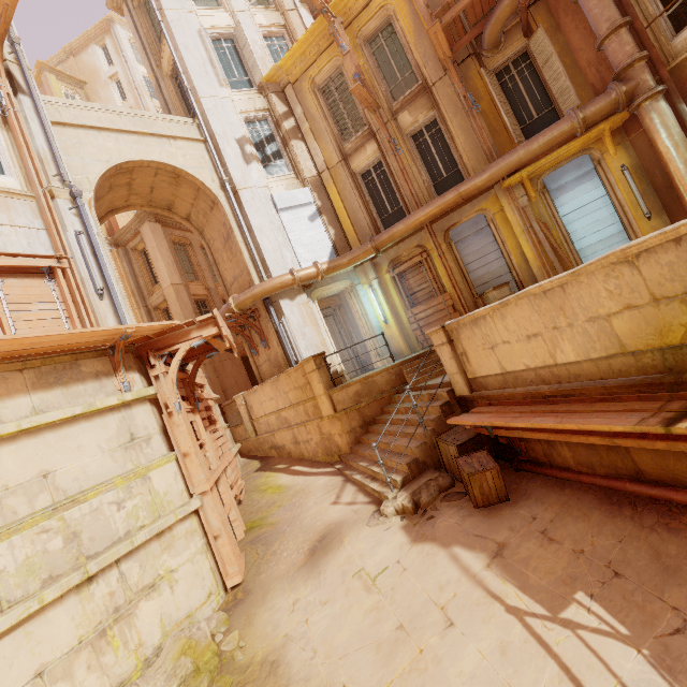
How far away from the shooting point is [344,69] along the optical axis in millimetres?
12828

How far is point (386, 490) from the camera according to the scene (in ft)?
22.2

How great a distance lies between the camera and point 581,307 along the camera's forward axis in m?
4.30

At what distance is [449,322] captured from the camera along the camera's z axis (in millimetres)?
6777

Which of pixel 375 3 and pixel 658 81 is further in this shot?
pixel 375 3

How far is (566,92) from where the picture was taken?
9.62 meters

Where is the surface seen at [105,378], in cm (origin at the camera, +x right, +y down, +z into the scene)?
(-408, 60, 589)

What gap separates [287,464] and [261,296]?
585cm

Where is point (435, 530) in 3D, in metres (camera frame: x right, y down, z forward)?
(1.45, 2.95, 5.42)

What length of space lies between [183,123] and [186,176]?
217 cm

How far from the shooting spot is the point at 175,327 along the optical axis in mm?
6602

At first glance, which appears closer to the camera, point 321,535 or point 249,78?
point 321,535

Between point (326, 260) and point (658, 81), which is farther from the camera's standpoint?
point (326, 260)

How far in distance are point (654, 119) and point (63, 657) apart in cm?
1456

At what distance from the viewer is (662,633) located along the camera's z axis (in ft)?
10.2

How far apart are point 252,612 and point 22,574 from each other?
10.4ft

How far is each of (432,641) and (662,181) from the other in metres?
11.4

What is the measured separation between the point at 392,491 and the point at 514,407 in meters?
2.73

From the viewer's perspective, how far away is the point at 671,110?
795cm

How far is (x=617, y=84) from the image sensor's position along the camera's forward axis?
8.15 meters

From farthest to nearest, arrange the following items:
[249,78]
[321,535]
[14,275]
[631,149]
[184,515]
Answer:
1. [249,78]
2. [631,149]
3. [14,275]
4. [321,535]
5. [184,515]

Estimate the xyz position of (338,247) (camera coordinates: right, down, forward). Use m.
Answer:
(-0.19, -3.72, 13.29)

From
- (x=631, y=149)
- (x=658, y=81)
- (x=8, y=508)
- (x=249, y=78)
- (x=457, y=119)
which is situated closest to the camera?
(x=8, y=508)
